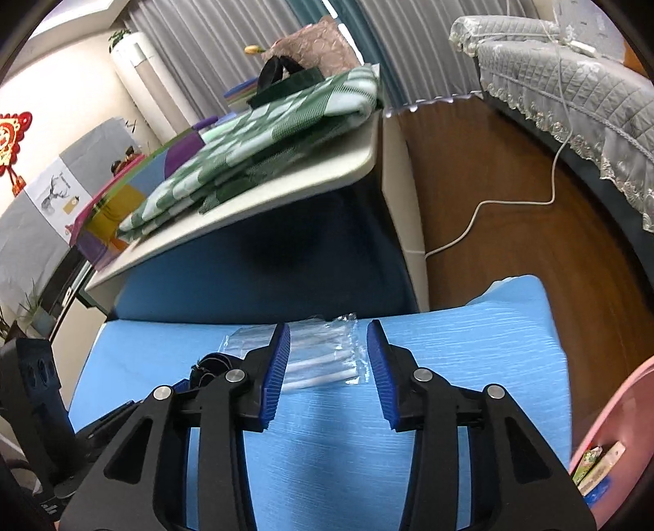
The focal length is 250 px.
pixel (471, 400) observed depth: 67 mm
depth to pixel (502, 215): 529 mm
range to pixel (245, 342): 189 mm
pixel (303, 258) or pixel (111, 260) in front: Pixel (303, 258)
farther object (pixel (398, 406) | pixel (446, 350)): Pixel (446, 350)
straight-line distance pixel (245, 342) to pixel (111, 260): 272 mm
